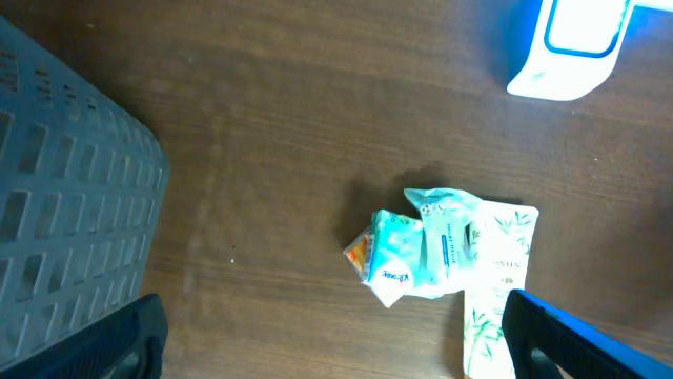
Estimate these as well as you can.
**Question:** How far back from the lens is the grey crate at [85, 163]?
**Answer:** 23 cm

**Question:** Which side of the fingers is the packet at [447, 205] on, and how far over?
**Answer:** 11 cm right

**Question:** the depth at the packet at [447, 205]?
**Answer:** 35 cm

